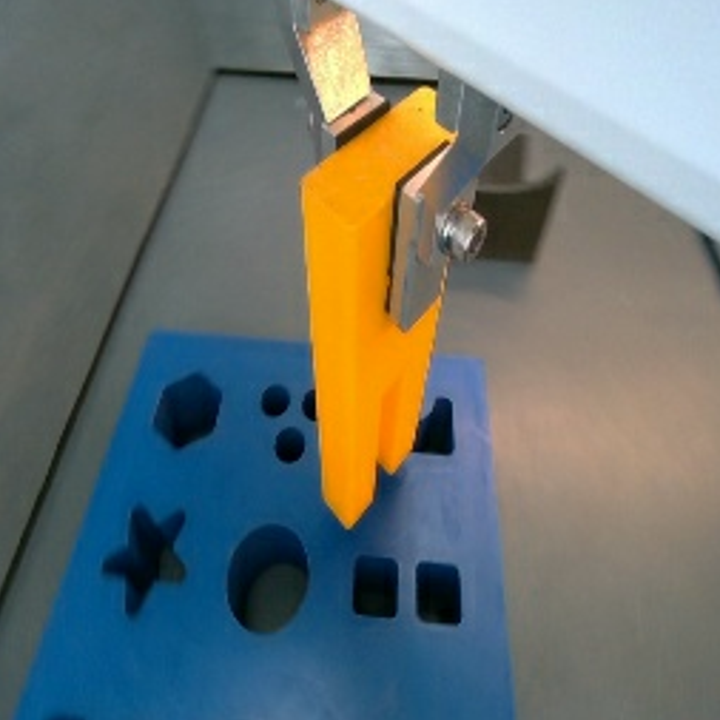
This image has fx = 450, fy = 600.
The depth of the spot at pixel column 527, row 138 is 44.4 centimeters.
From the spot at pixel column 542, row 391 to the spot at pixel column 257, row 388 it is 21.6 centimeters.
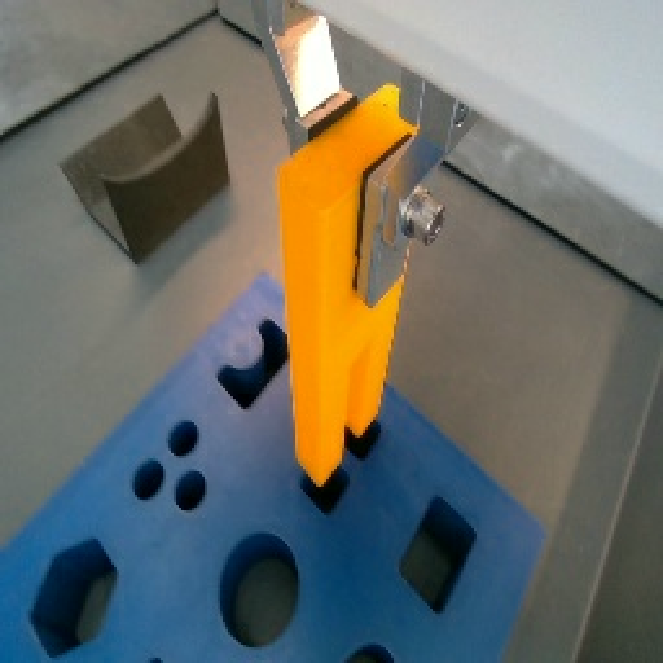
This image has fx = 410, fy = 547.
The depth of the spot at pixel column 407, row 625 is 20.8 centimeters.
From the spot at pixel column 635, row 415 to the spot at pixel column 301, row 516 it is 27.6 centimeters.
